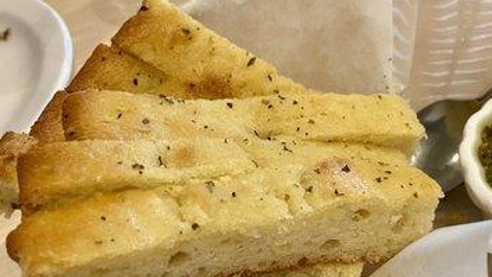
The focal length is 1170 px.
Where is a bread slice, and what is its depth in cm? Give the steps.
Pixel: (220, 233)
Opposite edges: (20, 262), (437, 195)
Apparent span = √((437 - 20)² + (262 - 195)²) = 422 px
True span ≈ 11.2 cm
Depth = focal length · true span / apparent span = 1170 · 11.2 / 422 = 31.1 cm
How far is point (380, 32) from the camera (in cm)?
41.2
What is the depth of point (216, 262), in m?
0.315
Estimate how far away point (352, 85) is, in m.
0.415
